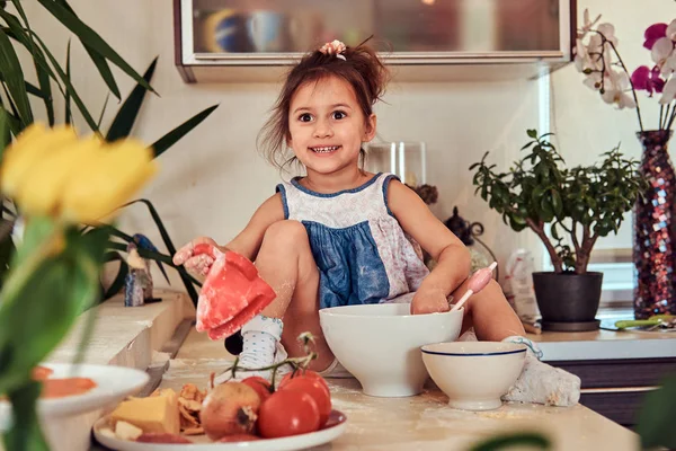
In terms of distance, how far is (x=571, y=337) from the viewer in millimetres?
1876

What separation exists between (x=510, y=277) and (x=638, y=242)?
32 cm

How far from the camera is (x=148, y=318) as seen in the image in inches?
64.9

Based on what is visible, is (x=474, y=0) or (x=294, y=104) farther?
(x=474, y=0)

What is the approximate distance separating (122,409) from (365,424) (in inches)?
11.7

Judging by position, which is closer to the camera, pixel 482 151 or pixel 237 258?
pixel 237 258

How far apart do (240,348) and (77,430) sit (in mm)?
624

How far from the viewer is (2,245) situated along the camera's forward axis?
1.38 m

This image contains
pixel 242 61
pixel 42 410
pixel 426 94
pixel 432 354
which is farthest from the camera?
pixel 426 94

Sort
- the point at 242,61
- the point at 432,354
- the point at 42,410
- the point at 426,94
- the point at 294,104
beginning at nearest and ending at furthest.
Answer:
the point at 42,410
the point at 432,354
the point at 294,104
the point at 242,61
the point at 426,94

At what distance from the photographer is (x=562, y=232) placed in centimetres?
245

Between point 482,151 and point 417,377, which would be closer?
point 417,377

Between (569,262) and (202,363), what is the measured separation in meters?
0.92

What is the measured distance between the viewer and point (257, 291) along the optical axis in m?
1.23

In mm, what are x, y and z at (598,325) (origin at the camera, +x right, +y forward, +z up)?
(581, 2006, -222)

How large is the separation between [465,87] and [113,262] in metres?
1.03

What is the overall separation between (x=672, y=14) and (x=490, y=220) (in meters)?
0.77

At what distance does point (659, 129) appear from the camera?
226 centimetres

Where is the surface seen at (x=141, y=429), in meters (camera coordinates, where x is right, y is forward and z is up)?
(-0.20, 0.90, -0.20)

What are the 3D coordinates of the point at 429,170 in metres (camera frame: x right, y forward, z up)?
(0.24, 2.40, 0.15)

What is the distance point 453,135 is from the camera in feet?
7.86

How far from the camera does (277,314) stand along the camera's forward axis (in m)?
1.37

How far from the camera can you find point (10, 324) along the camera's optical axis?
262mm
